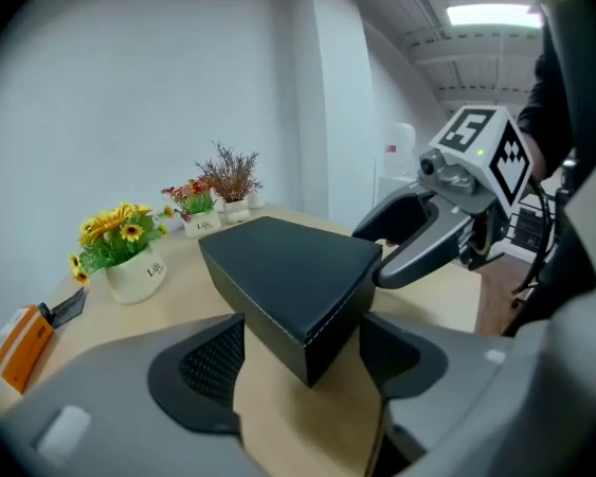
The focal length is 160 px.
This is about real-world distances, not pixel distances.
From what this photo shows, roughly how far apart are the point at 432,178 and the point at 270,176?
3.118 feet

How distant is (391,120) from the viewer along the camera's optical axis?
153.7 cm

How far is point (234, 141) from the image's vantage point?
2.541ft

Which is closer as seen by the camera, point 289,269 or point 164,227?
point 289,269

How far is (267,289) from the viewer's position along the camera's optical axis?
119 mm

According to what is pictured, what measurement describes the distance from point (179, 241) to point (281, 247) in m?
0.47

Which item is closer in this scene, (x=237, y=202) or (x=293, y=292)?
(x=293, y=292)

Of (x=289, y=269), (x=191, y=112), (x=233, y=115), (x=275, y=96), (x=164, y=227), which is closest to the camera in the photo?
(x=289, y=269)

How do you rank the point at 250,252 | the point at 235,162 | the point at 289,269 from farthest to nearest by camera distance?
the point at 235,162 → the point at 250,252 → the point at 289,269

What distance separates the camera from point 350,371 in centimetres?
12.3

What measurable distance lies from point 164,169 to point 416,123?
10.975 ft

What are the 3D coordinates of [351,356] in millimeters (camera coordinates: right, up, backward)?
(55, -123, -137)

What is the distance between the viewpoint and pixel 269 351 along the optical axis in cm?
15.0

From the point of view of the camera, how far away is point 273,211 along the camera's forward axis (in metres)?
0.71

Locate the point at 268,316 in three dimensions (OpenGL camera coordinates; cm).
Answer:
(-2.0, -5.3, -10.1)

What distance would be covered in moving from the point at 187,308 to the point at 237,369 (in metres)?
0.19

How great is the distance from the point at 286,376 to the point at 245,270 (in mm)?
111

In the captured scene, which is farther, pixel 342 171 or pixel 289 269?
pixel 342 171

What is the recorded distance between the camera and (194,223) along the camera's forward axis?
46.2cm

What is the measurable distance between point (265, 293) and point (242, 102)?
1040 mm

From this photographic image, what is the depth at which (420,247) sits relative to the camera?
105 mm

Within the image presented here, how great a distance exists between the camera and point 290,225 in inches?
8.99

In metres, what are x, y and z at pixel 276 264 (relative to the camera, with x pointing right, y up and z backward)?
(-0.020, -0.024, -0.147)
